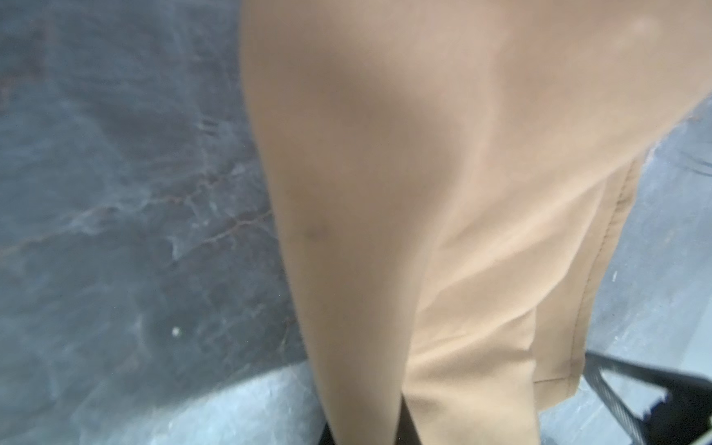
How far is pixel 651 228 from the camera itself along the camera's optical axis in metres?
0.204

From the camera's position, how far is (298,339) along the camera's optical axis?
9.5cm

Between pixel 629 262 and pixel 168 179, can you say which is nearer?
pixel 168 179

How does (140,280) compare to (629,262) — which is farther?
(629,262)

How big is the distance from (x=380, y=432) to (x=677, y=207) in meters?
0.305

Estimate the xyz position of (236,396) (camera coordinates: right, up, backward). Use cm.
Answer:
(-3.9, -5.3, -9.1)

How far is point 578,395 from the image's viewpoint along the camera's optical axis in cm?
23.8

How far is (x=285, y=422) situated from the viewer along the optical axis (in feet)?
0.339

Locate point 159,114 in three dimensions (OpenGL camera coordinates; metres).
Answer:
(-0.044, 0.023, -0.063)

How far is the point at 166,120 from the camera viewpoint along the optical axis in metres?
0.064

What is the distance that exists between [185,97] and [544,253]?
0.136 meters

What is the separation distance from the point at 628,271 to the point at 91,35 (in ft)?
1.036

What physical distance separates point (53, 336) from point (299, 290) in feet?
0.186

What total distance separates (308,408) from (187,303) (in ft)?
0.201

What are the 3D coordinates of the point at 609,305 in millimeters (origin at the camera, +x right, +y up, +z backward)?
(203, -62, -212)

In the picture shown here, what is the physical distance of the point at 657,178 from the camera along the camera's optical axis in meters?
0.182

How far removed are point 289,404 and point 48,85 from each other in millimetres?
105

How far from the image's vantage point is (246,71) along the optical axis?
68 mm

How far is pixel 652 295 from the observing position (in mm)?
252

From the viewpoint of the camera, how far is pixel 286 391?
0.326ft
